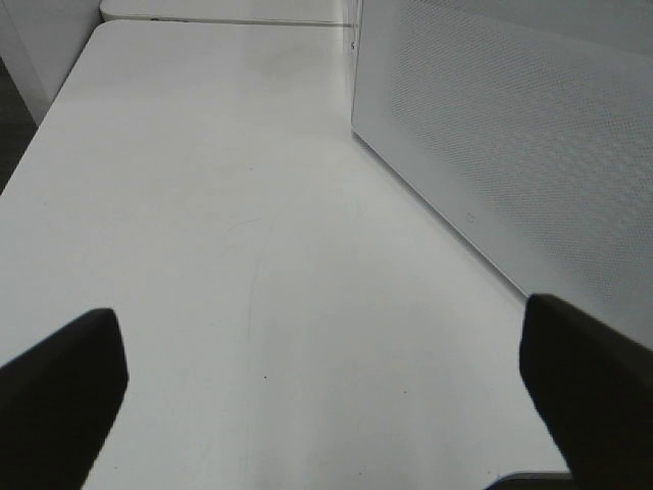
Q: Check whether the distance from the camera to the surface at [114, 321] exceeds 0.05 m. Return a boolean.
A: True
